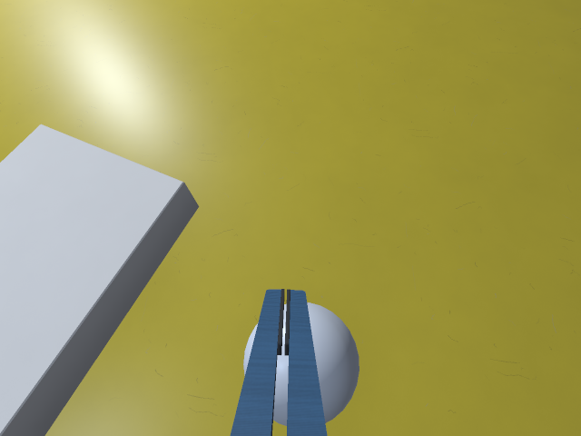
Prompt: What depth does the camera see the spot at column 476, row 368 at?
Response: 8.4 in

Prompt: Which is more close to camera, the spot at column 40, row 302 or the spot at column 505, row 115?
Response: the spot at column 40, row 302

Prompt: Q: distance between the spot at column 505, row 115 and the box at column 73, row 264?
Response: 15.3 in

Prompt: What's the depth of the box at column 73, row 264 in this frame?
Response: 8.5 in

Prompt: Compared to the spot at column 437, row 374, how much farther from the lens is the spot at column 307, row 81?
Response: 5.2 in

Prompt: Which lies at a shorter distance from the camera: the spot at column 547, row 65 or the spot at column 50, row 170?
Response: the spot at column 50, row 170

